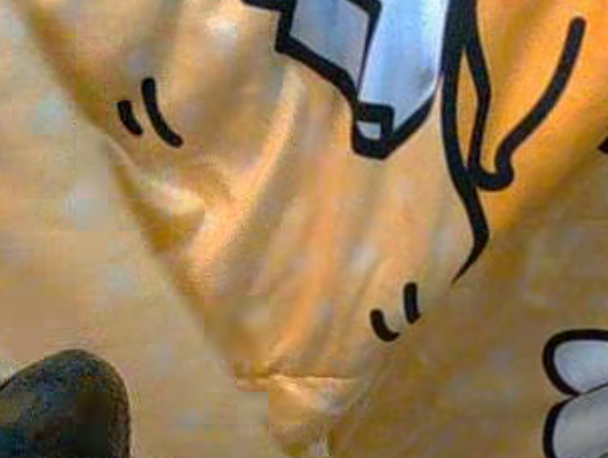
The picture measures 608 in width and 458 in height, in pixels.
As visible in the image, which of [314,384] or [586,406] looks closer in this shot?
[314,384]

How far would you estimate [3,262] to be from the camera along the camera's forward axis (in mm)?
263

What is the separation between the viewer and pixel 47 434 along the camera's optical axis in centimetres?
7.8

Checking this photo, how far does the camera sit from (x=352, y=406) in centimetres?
31.9

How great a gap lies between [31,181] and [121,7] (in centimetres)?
5.9

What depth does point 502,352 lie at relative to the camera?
379 mm

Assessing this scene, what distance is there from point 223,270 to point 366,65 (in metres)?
0.084

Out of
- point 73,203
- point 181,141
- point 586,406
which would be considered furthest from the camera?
point 586,406

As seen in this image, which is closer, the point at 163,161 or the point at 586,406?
the point at 163,161

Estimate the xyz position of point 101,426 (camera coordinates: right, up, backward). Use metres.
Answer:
(-0.024, -0.023, -0.094)

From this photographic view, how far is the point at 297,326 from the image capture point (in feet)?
0.957

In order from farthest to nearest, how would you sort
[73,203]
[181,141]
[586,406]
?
[586,406], [181,141], [73,203]

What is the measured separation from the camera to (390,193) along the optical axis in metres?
0.281

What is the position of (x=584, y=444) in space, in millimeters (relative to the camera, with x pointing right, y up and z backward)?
(151, -116, -422)

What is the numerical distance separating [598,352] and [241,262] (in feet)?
0.633

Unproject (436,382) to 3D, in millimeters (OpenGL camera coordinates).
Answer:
(64, -74, -384)

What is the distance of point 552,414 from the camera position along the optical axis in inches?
16.01

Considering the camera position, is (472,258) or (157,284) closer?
(157,284)

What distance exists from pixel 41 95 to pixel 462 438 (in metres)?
0.284

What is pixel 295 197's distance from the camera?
28.1 centimetres

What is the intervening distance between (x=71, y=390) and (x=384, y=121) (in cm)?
20.1

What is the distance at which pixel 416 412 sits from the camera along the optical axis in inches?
15.62

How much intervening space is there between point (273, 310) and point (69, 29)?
113mm
